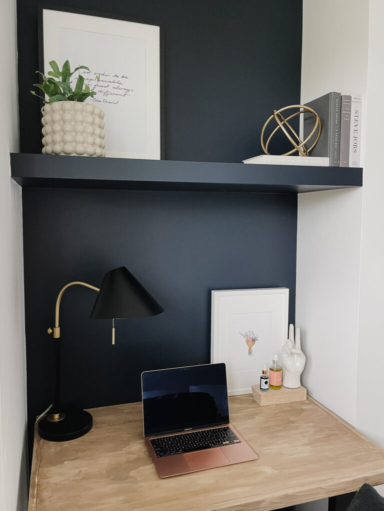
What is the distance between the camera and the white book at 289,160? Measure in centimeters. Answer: 190.7
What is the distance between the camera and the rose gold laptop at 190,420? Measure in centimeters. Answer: 193.0
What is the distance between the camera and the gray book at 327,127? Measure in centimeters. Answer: 195.2
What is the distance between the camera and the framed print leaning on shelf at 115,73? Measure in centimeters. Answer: 198.9
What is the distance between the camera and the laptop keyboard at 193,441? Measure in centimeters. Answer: 185.7
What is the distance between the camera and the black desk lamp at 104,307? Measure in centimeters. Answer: 178.1
